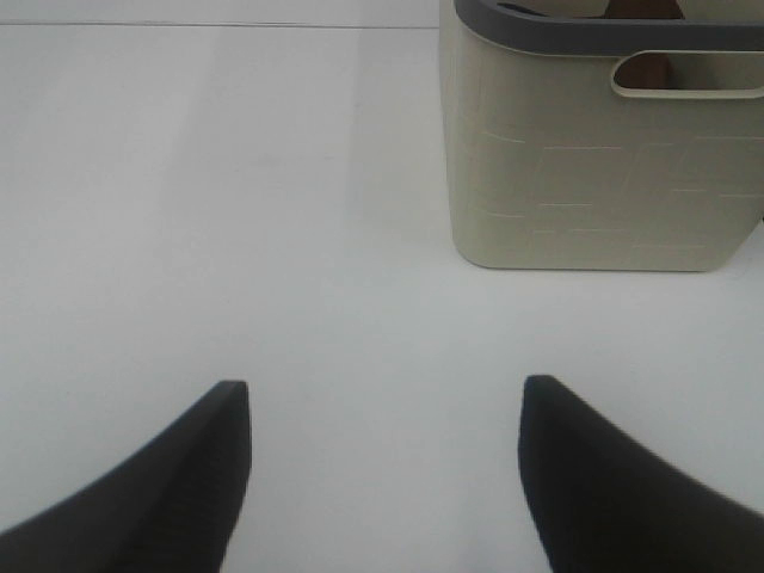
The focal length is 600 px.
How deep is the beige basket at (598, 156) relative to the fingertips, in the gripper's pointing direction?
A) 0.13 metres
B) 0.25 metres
B
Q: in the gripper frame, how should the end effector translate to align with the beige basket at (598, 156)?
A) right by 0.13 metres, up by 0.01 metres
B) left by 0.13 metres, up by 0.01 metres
A
